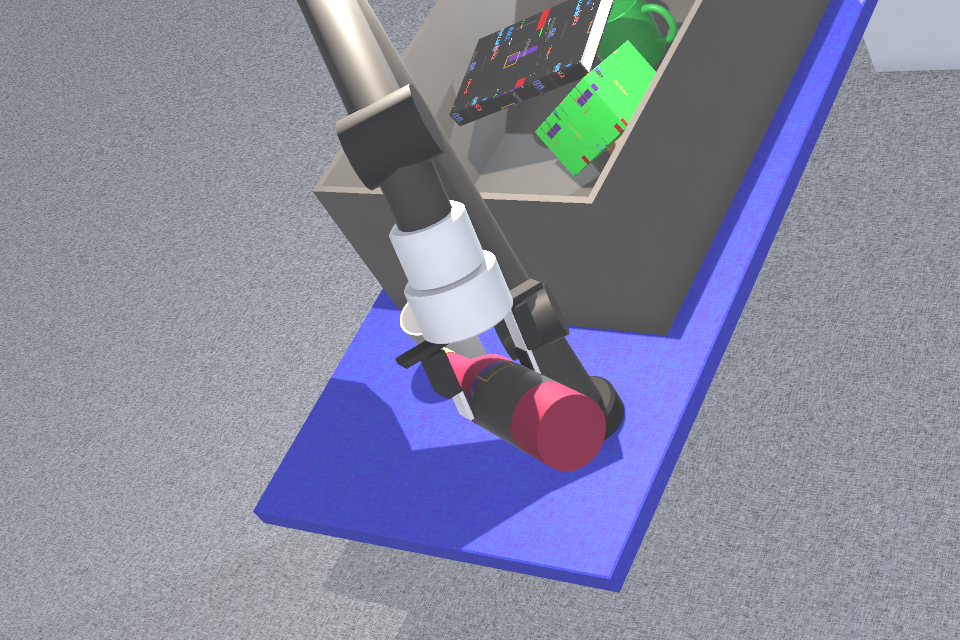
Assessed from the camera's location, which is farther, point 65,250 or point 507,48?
point 65,250

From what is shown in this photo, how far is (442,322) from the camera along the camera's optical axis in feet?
3.997

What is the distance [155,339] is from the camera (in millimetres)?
3854

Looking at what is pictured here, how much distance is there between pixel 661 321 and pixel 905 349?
3.899 feet

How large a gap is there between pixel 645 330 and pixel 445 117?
446 mm

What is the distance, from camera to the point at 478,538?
170.7 cm

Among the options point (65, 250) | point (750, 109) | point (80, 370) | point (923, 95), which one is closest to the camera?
point (750, 109)

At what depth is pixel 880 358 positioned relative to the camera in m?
2.828

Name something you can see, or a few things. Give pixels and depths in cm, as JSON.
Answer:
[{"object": "box", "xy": [597, 109], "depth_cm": 182.5}]

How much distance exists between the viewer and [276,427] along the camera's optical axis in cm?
344.0

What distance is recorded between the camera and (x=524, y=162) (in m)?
2.097

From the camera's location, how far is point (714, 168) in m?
1.835

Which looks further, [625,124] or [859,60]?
[859,60]

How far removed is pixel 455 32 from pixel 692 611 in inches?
44.30

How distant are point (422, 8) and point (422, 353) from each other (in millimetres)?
3198

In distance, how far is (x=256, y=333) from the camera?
12.108ft

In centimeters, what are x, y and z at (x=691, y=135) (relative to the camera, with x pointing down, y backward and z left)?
(-20.9, -178.7, -24.0)

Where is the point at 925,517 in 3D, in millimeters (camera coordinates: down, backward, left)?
(323, -2575, -729)
